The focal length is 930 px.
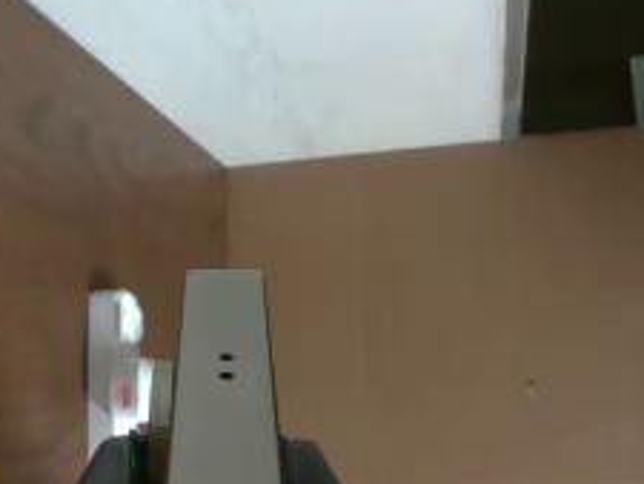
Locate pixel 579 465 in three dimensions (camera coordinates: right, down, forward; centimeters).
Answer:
(28.2, 24.5, 108.5)

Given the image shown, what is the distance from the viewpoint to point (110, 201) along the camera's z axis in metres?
0.840

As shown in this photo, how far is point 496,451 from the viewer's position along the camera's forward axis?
1.103 m

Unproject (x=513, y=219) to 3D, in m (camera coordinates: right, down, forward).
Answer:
(0.228, -0.030, 1.149)

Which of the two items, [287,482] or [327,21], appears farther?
[327,21]

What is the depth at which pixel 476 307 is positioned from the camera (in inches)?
44.81

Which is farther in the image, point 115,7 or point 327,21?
point 327,21

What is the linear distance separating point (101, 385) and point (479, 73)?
47.5cm

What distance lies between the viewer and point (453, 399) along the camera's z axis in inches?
44.23

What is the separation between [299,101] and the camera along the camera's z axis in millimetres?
983

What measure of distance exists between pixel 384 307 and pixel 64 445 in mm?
525

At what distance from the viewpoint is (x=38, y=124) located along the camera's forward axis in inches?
27.52

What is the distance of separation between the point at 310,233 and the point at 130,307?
0.436m

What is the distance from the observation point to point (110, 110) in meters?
0.851

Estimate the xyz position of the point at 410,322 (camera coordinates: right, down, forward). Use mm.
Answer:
(103, 94, 1150)

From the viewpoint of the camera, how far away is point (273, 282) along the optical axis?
1.193 m

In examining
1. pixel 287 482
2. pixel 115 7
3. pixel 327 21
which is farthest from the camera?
pixel 327 21

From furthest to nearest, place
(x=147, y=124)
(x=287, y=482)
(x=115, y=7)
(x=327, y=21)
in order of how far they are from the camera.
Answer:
(x=147, y=124), (x=327, y=21), (x=115, y=7), (x=287, y=482)

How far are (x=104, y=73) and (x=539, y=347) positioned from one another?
596 millimetres

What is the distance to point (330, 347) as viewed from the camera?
1162 millimetres

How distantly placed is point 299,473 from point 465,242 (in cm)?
108.5

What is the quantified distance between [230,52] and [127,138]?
0.459 feet
